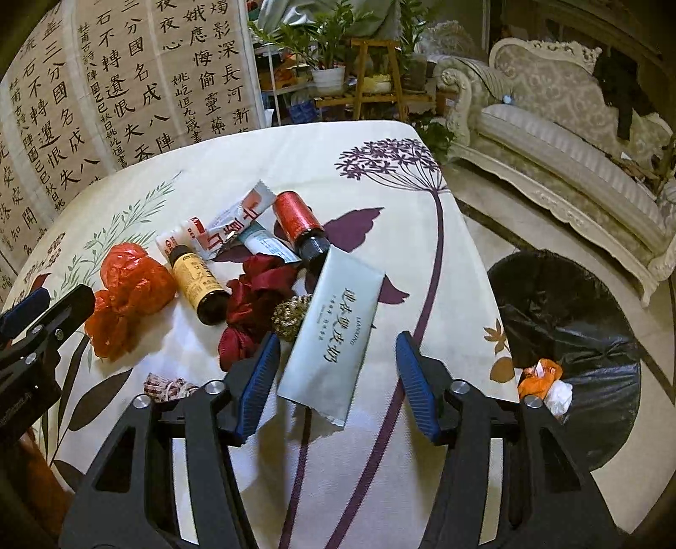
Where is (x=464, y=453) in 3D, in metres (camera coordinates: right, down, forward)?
(0.032, 0.045, 0.048)

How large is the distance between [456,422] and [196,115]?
1065mm

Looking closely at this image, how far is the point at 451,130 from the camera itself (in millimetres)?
1257

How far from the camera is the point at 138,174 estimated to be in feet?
1.083

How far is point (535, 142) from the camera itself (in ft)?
2.911

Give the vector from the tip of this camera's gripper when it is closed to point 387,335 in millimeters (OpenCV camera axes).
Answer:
(24, -4, 2)

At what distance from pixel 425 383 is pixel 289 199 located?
0.494 ft

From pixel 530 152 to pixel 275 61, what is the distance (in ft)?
4.649

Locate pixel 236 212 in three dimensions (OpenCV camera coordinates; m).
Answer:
(-0.073, -0.043, 0.172)

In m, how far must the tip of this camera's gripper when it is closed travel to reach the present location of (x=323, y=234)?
0.070

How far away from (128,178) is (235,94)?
2.204 feet

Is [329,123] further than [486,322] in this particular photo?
Yes

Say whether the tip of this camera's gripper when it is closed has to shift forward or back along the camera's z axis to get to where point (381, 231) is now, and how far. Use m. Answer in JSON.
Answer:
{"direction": "forward", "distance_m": 0.052}

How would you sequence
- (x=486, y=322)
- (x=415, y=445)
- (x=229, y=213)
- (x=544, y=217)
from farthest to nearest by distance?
(x=544, y=217) → (x=229, y=213) → (x=486, y=322) → (x=415, y=445)

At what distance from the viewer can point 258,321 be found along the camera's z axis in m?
0.123

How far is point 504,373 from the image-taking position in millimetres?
108

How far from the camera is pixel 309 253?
150 mm

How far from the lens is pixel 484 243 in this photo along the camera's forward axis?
1023 millimetres

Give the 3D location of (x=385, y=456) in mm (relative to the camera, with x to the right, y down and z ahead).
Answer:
(21, 81, 93)

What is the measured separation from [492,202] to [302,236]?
1.393 metres

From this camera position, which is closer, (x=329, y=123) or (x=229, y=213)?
(x=229, y=213)

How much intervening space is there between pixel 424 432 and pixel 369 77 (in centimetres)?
125.2

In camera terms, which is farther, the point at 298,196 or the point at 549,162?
the point at 549,162

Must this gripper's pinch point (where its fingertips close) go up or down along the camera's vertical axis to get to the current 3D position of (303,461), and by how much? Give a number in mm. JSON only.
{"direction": "down", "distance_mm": 48}

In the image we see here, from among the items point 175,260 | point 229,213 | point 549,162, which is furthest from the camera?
point 549,162

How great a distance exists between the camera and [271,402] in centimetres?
11.3

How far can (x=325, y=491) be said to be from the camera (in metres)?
0.083
